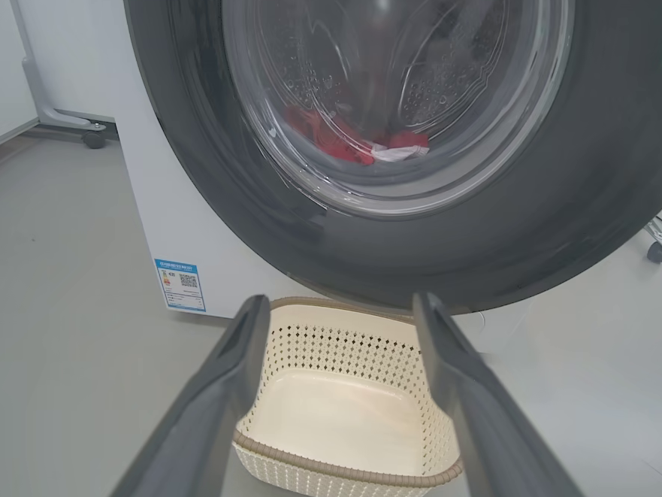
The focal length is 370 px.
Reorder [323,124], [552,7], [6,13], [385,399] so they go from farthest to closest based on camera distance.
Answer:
[6,13] → [385,399] → [323,124] → [552,7]

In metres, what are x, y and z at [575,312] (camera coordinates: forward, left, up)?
(0.752, -0.518, -0.135)

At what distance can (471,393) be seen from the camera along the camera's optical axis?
7.1 cm

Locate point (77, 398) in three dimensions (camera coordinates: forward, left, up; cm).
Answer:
(49.8, 35.2, -20.9)

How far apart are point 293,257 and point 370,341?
0.626 ft

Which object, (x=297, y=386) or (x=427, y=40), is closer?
(x=427, y=40)

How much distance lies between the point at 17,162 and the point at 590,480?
138.9 cm

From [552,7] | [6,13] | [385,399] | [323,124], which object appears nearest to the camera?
[552,7]

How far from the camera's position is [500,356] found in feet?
2.070

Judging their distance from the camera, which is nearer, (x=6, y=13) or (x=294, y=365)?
(x=294, y=365)

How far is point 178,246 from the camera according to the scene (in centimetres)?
51.9

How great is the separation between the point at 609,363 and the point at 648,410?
0.096 meters

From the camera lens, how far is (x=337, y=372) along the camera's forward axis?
0.559 meters

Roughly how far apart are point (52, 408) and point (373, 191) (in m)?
0.513

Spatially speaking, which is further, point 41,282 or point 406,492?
point 41,282

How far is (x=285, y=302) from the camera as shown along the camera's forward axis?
49.8 centimetres

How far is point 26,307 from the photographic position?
609mm

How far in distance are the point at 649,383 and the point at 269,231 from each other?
723 mm

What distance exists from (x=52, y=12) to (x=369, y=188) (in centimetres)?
98.1

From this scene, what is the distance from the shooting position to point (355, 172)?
16.93 inches

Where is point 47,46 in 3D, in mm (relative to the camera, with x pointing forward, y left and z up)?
(930, 715, 513)

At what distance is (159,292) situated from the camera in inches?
26.34

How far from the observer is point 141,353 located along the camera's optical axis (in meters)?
0.567
